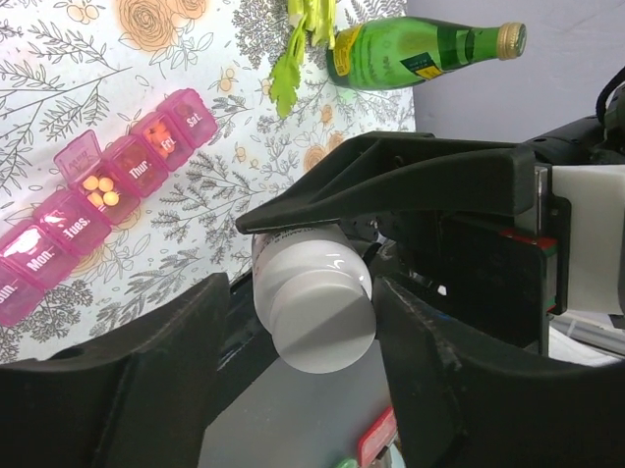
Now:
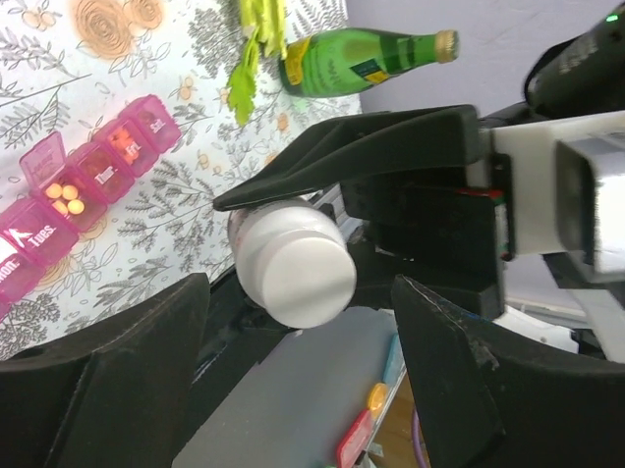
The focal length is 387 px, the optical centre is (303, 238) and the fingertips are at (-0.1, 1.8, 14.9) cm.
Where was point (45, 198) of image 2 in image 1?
[81, 191]
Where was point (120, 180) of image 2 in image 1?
[154, 173]
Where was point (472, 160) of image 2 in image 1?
[521, 210]
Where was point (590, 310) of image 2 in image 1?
out of view
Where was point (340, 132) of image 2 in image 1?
[375, 154]
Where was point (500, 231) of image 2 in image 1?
[549, 284]
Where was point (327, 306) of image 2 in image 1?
[345, 351]
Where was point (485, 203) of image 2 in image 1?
[533, 252]
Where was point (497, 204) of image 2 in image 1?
[547, 255]
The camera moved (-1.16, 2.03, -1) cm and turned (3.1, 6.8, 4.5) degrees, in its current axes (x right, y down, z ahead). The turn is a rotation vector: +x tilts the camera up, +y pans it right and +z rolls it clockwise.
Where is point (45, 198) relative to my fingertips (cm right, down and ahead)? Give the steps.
In image 1: (81, 191)
Lens distortion: small
Corrected for the turn = (81, 191) rotated by (-3.1, -6.8, -4.5) degrees = (14, 230)
Disparity in y = 230 - 198 = 32 px
Pixels from centre = 230 - 238 = -8 px
Depth = (focal length * move down - pixels from centre * move ahead) / disparity = (387 * 2.03 - (-8) * (-1)) / 32 = (785.61 - 8) / 32 = 777.61 / 32 = 24.3 cm
Right of the camera ~ -16.5 cm
Down from the camera ~ -2.5 cm
Offset = (right, down, depth) - fingertips = (-16.5, -2.5, 24.3) - (-0.1, 1.8, 14.9) = (-16.4, -4.3, 9.4) cm
Is that point where the fingertips would close? no
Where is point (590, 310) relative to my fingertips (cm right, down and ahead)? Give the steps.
In image 1: out of view, so can't triangulate
Estimated depth ~ 28.7 cm
Right of the camera ~ 21.6 cm
Down from the camera ~ 5.5 cm
Offset = (right, down, depth) - fingertips = (21.6, 5.5, 28.7) - (-0.1, 1.8, 14.9) = (21.7, 3.7, 13.8) cm
Is that point where the fingertips would close? no
